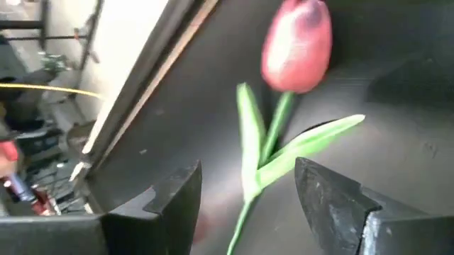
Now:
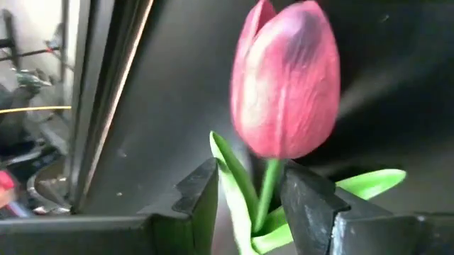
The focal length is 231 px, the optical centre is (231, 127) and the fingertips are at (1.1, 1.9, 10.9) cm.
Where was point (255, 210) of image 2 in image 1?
[264, 143]
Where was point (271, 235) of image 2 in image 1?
[275, 161]
